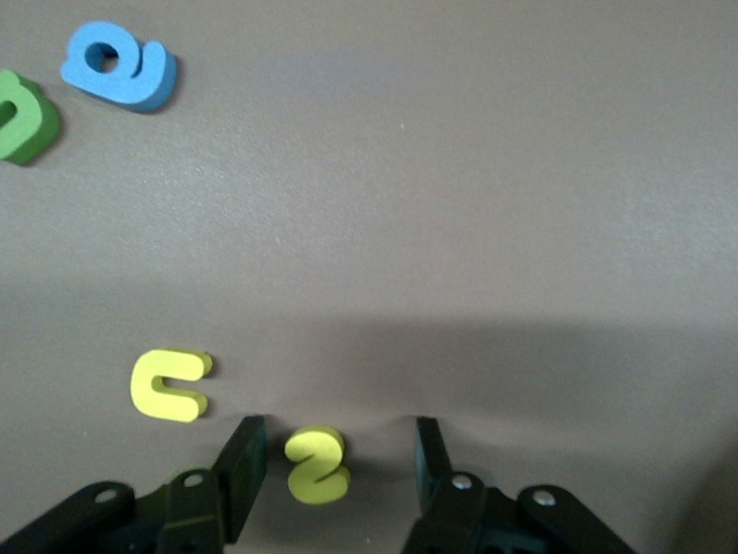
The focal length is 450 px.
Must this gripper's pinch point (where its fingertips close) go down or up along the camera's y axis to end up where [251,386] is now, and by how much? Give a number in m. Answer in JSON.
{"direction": "up", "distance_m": 0.022}

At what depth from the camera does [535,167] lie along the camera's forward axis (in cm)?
15.3

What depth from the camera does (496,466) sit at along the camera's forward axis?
0.156 m

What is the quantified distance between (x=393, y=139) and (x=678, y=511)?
0.163m

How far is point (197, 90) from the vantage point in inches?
6.10

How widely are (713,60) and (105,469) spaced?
255 mm

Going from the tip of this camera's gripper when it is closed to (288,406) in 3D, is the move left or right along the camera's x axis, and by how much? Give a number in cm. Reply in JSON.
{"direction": "left", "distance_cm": 1.8}

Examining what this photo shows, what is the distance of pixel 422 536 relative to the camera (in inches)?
3.49

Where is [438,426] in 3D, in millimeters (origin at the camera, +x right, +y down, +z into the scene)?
(22, 48, 145)

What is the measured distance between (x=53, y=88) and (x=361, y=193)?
0.115m

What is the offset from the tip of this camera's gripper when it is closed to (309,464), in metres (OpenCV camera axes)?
(-0.010, 0.003, -0.014)

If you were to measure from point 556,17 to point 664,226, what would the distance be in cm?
8.1

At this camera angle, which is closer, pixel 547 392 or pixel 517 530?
pixel 517 530

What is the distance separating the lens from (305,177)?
0.508ft

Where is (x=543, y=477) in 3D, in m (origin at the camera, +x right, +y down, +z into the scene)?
(0.060, 0.069, 0.155)

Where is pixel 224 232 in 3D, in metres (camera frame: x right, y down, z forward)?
(-0.052, -0.016, 0.156)

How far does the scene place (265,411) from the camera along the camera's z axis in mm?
157

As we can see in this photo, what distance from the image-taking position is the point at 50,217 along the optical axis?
157 millimetres

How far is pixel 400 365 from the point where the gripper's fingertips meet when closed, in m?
0.037

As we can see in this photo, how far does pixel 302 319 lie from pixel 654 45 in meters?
0.153

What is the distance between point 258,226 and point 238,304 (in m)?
0.028

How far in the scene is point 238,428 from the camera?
0.476 feet

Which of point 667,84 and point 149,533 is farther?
point 667,84

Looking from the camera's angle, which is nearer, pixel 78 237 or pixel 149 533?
pixel 149 533

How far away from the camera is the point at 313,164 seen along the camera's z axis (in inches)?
6.09
